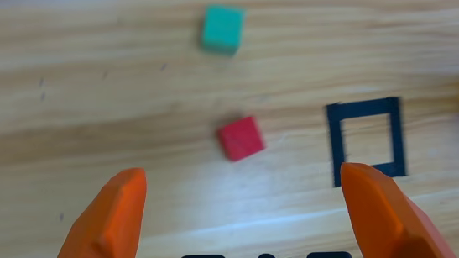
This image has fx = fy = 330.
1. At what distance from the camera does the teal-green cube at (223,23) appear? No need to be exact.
0.35 meters
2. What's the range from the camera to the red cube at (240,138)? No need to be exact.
0.35 meters
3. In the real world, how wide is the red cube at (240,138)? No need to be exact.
0.04 meters
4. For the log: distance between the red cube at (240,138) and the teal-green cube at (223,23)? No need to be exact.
0.12 meters
